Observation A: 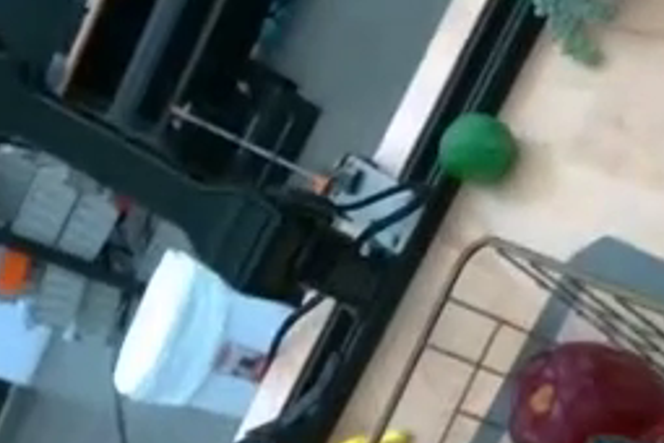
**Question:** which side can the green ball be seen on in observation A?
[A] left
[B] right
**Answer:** [B] right

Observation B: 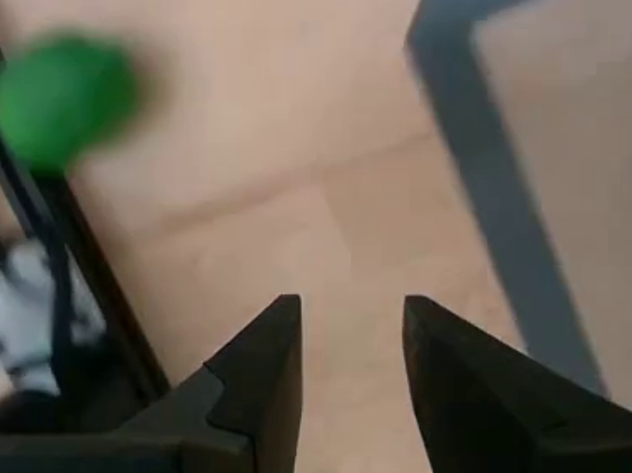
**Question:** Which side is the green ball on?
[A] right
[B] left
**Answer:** [B] left

